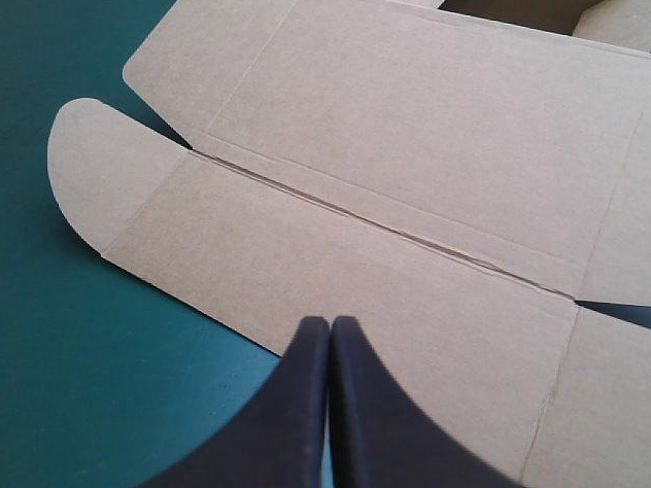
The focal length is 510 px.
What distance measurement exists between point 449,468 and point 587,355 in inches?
10.46

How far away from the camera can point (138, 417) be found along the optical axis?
273 millimetres

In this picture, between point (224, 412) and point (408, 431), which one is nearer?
point (408, 431)

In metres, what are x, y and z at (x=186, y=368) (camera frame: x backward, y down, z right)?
(-0.291, 0.070, -0.078)

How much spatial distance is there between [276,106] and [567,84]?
203 millimetres

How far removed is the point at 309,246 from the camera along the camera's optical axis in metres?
0.331

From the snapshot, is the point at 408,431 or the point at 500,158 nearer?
the point at 408,431

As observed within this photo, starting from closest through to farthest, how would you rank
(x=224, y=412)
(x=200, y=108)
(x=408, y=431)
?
(x=408, y=431), (x=224, y=412), (x=200, y=108)

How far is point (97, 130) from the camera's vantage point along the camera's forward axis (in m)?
0.377

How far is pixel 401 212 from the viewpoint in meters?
0.330

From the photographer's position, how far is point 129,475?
0.840 ft

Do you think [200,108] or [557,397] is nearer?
[557,397]

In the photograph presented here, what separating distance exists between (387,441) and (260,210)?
28.2 centimetres

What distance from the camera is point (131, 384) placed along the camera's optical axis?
285mm

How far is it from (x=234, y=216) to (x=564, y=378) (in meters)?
0.222

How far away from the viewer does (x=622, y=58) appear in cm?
34.5

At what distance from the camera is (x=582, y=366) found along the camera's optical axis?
0.289m

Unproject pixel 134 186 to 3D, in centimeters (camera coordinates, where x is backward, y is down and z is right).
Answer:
(-36.4, -4.1, -13.7)

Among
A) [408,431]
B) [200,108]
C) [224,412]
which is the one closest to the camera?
[408,431]

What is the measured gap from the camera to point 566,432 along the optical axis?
26.5 cm

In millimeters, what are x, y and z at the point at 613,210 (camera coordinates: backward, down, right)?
(-309, -20, 173)

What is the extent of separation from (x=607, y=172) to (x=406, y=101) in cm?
13.7

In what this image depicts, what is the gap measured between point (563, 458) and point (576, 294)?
0.297 ft
